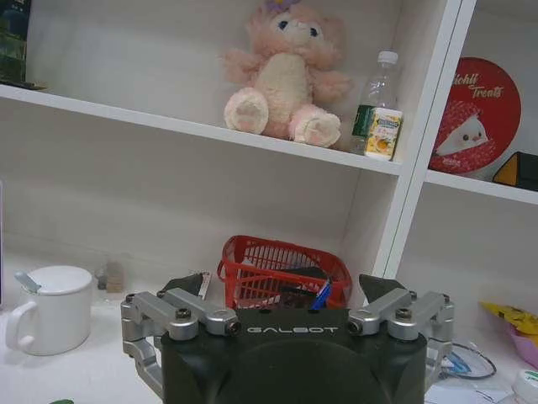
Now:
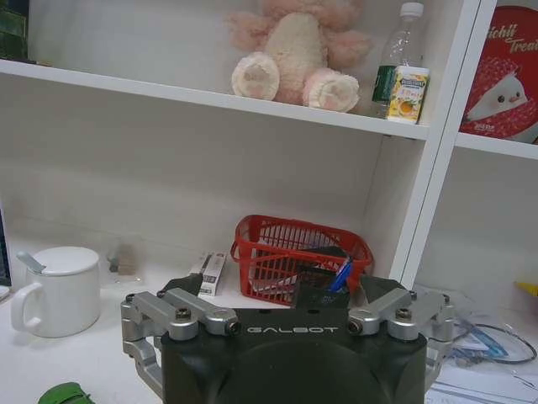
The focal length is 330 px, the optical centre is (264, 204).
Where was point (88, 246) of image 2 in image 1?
[79, 264]
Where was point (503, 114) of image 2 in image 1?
[467, 151]
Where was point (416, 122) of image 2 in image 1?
[391, 158]
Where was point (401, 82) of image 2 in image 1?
[378, 122]
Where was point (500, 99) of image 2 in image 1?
[465, 138]
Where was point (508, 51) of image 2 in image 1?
[471, 96]
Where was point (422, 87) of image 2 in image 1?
[396, 127]
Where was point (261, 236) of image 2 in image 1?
[246, 255]
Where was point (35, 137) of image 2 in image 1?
[26, 154]
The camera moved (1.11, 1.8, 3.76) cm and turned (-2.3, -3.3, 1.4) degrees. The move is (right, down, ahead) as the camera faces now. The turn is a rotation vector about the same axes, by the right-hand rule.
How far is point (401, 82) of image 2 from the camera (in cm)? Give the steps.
In image 1: (378, 122)
Lens distortion: small
Corrected for the turn = (378, 122) rotated by (2.3, 3.3, -1.4) degrees = (399, 103)
Disparity in y = 103 − 82 = 21 px
Pixels from centre = 103 − 204 = -101 px
Depth = (focal length × move down − pixels from centre × move ahead) ÷ disparity = (330 × 1.8 − (-101) × 3.76) ÷ 21 = (594 − (-379.76)) ÷ 21 = 973.76 ÷ 21 = 46.4 cm
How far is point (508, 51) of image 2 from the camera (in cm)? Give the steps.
In image 1: (471, 96)
Lens distortion: small
Corrected for the turn = (471, 96) rotated by (2.3, 3.3, -1.4) degrees = (499, 71)
Disparity in y = 71 − 51 = 20 px
Pixels from centre = 71 − 204 = -133 px
Depth = (focal length × move down − pixels from centre × move ahead) ÷ disparity = (330 × 1.8 − (-133) × 3.76) ÷ 20 = (594 − (-500.08)) ÷ 20 = 1094.08 ÷ 20 = 54.7 cm
